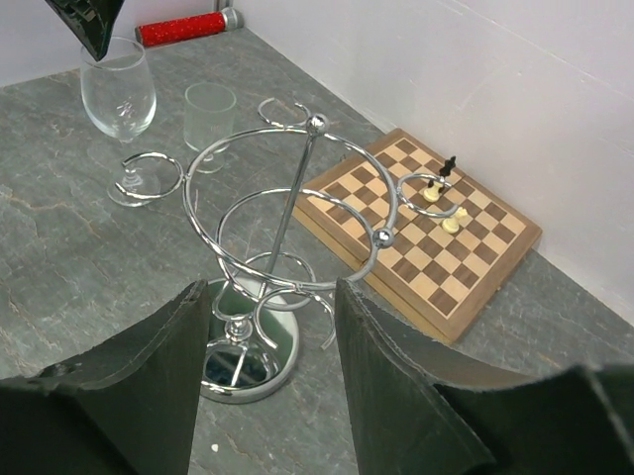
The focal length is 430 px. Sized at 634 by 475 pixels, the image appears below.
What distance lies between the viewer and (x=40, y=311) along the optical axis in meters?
0.436

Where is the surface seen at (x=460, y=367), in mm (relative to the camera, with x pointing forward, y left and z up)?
(76, -24, -22)

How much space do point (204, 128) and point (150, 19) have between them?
0.422 meters

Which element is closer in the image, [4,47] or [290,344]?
[290,344]

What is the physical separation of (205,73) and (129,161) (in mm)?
287

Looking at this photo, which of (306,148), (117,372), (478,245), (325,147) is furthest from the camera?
(325,147)

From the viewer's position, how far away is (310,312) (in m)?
0.524

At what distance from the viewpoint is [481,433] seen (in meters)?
0.053

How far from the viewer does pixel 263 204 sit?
0.612 metres

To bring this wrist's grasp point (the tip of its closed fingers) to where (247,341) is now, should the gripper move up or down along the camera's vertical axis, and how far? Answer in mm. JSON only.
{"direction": "down", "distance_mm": 96}

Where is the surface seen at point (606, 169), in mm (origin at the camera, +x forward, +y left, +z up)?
(603, -382, 90)

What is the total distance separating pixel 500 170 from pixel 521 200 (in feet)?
0.185

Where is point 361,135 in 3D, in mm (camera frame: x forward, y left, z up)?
(773, -76, 182)

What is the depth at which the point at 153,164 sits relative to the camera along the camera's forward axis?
1.991 ft

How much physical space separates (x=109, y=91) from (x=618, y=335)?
722 millimetres

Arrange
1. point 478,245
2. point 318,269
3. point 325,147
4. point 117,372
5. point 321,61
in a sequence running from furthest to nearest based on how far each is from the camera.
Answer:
1. point 321,61
2. point 325,147
3. point 478,245
4. point 318,269
5. point 117,372

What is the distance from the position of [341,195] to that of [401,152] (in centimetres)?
16.6

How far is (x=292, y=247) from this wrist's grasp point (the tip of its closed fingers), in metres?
0.430

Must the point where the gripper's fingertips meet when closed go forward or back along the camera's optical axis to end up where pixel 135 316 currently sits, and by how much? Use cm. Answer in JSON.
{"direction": "forward", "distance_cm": 31.3}

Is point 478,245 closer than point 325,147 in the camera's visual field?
Yes

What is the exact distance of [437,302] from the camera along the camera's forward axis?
0.552 metres

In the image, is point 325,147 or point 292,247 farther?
point 325,147

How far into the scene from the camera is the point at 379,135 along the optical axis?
2.581ft

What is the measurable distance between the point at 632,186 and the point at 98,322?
682 millimetres

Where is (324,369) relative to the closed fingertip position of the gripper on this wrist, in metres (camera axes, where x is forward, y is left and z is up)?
(0.334, -0.023, -0.131)

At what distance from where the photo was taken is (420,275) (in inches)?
22.47

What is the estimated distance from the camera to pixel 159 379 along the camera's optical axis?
82 mm
